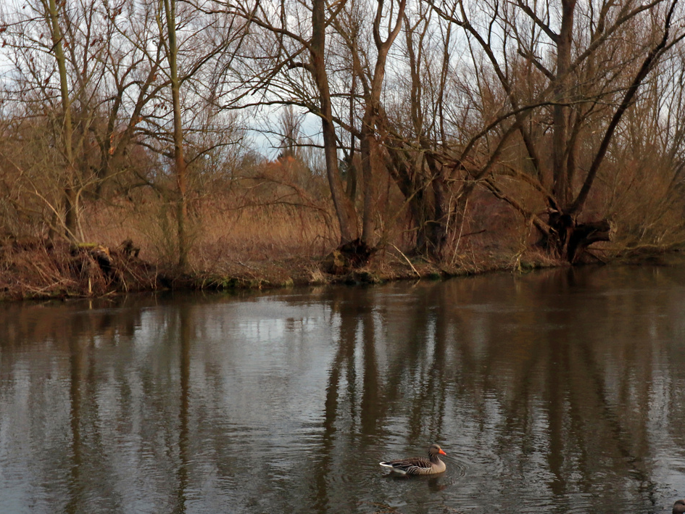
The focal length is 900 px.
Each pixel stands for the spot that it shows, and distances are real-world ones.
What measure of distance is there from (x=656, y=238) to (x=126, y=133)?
18.8m

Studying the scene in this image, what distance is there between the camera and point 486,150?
86.4 feet

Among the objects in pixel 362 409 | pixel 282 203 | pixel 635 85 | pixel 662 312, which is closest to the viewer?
pixel 362 409

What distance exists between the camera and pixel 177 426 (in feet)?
29.2

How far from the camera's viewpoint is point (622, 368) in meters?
11.6

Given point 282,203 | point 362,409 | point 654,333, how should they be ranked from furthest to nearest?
point 282,203, point 654,333, point 362,409

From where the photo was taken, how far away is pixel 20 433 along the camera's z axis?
28.8 feet

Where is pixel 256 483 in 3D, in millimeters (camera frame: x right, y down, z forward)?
(-682, 1791, 7050)

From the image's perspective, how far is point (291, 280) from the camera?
2372 cm

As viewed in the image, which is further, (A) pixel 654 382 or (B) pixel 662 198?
(B) pixel 662 198

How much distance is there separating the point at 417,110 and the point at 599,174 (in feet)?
29.9

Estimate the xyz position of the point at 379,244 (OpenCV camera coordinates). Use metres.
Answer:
(1.05, -0.34, 25.32)

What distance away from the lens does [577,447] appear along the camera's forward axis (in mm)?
7948

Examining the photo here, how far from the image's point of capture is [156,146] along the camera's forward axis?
31845mm

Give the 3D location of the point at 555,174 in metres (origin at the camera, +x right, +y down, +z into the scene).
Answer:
(7.10, -2.74, 29.77)

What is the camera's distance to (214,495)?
6795mm

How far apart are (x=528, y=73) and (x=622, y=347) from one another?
15.8m

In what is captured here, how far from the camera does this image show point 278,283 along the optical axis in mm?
23642

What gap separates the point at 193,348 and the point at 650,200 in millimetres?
21305

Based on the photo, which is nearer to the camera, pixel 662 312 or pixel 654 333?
pixel 654 333

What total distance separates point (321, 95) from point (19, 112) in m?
7.67

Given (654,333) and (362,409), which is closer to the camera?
(362,409)

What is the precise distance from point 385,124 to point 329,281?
4.47 metres
